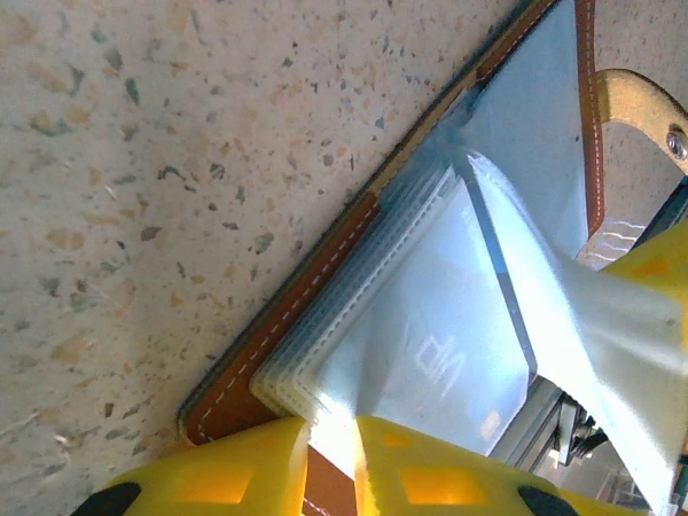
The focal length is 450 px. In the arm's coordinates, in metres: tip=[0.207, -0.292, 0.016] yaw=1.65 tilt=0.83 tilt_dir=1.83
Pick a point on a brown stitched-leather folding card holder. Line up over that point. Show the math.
Brown stitched-leather folding card holder: at (281, 327)
Spot straight below the gripper: (322, 435)
Offset right in the picture: about -0.007 m
Offset up in the picture: about 0.026 m
Picture right, in the arm's axes = (cos(yaw), sin(yaw)) = (cos(1.65), sin(1.65)) = (-0.079, 0.997)
Picture up, in the arm's axes = (-sin(yaw), cos(yaw)) = (-0.997, -0.079)
Move = offset right * picture right + offset up * picture up = -0.007 * (-0.079, 0.997) + 0.026 * (-0.997, -0.079) = (-0.025, -0.009) m
Target = tip + move = (0.207, -0.292) + (-0.025, -0.009) = (0.182, -0.301) m
Length of the move = sqrt((-0.025)^2 + (-0.009)^2) = 0.027 m
Lined up before moving (within 0.02 m)? 0.027 >= 0.02, so no
